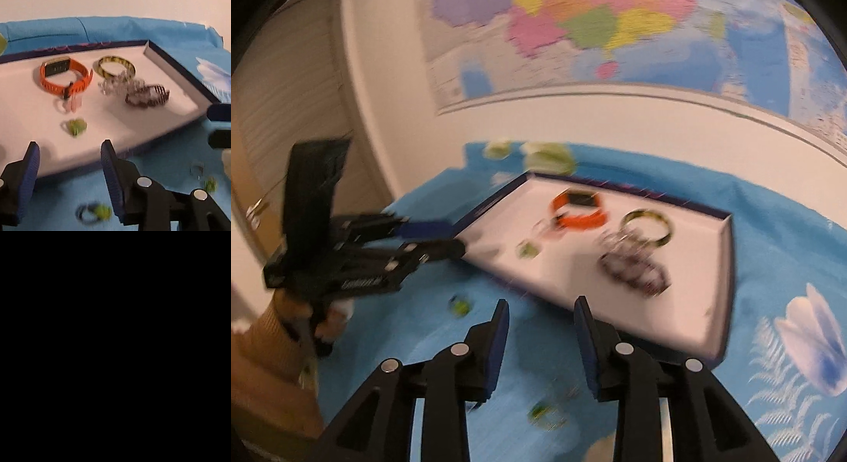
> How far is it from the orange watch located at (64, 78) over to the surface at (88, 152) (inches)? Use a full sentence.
A string stretched from the orange watch located at (64, 78) to the surface at (88, 152) would measure 4.7 in.
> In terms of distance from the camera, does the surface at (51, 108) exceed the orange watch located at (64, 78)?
no
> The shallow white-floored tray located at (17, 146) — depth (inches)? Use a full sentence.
From the lens, the shallow white-floored tray located at (17, 146) is about 6.8 in away.
